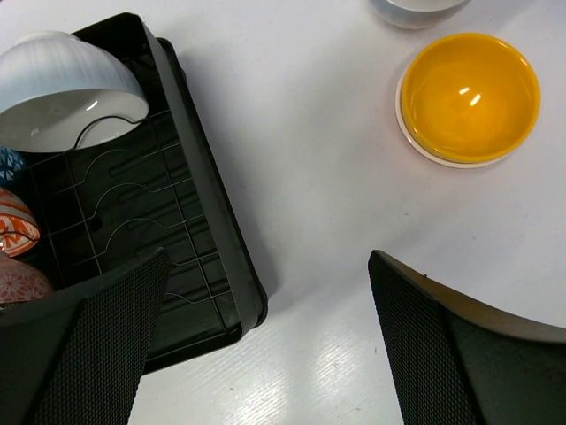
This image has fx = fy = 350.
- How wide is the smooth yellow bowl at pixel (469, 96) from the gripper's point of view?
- 11.2 centimetres.
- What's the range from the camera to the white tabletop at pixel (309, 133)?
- 36.7 centimetres.
